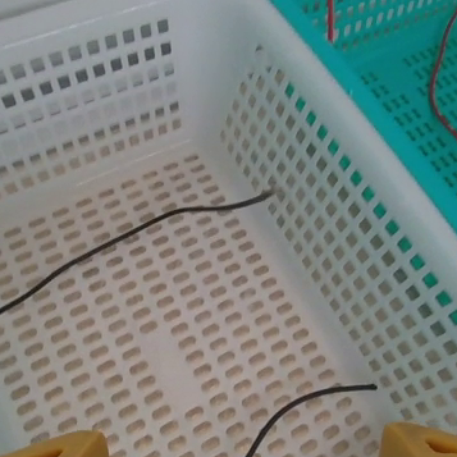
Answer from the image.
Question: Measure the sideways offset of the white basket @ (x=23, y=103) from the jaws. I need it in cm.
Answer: left by 12.0

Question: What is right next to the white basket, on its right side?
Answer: A teal plastic basket

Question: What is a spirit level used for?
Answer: It is used to check whether a surface is perfectly horizontal or vertical.

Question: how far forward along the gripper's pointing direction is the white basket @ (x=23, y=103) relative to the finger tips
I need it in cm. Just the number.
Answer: 21.7

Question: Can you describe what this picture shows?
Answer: A close view from above of a white perforated plastic basket with dark cables in it, beside a teal basket with red wire, with yellow-orange gripper tips at the bottom edge.

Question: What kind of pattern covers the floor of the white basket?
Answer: Rows of small rounded slots

